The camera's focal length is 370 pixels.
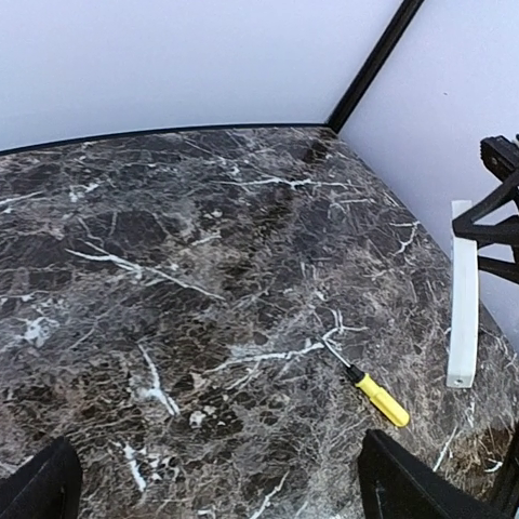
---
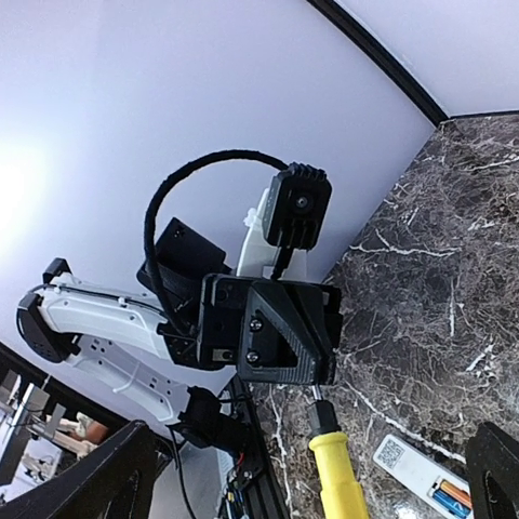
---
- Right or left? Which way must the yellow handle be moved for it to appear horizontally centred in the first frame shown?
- left
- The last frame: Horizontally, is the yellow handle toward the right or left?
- right
